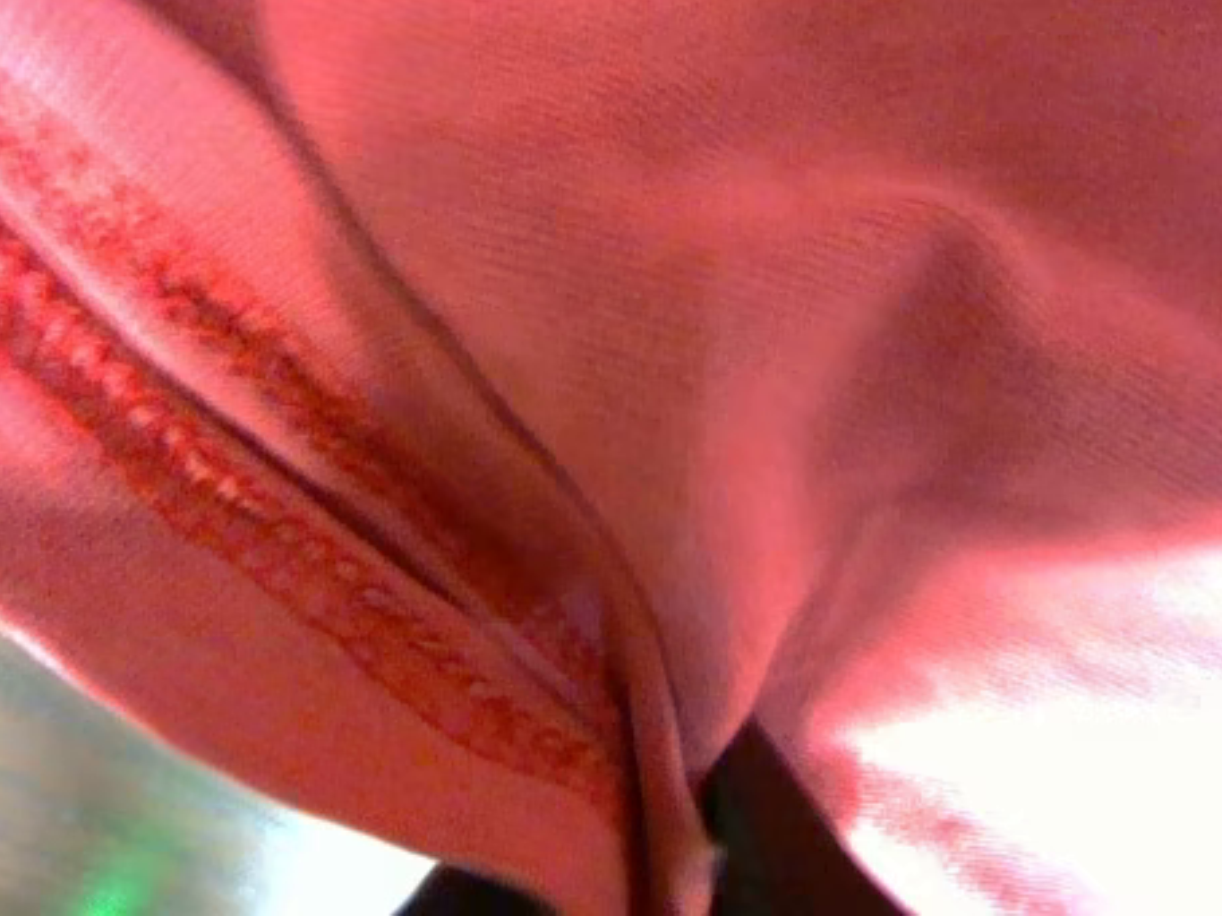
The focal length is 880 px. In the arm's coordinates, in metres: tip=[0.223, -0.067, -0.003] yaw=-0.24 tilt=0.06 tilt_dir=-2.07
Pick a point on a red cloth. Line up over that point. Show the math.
Red cloth: pixel (538, 361)
Going straight down, the gripper lands at: (638, 741)
Error right in the picture: about -0.010 m
Error up in the picture: about 0.041 m
Picture right, in the arm's axes = (cos(yaw), sin(yaw)) = (cos(-0.24), sin(-0.24)) = (0.971, -0.238)
Picture up, in the arm's axes = (-sin(yaw), cos(yaw)) = (0.238, 0.971)
Move = error right * picture right + error up * picture up = -0.010 * (0.971, -0.238) + 0.041 * (0.238, 0.971) = (0.000, 0.042) m
Target = tip + move = (0.223, -0.067) + (0.000, 0.042) = (0.223, -0.025) m
Length of the move = sqrt(0.000^2 + 0.042^2) = 0.042 m
Lined up already (within 0.02 m)? 0.042 >= 0.02, so no
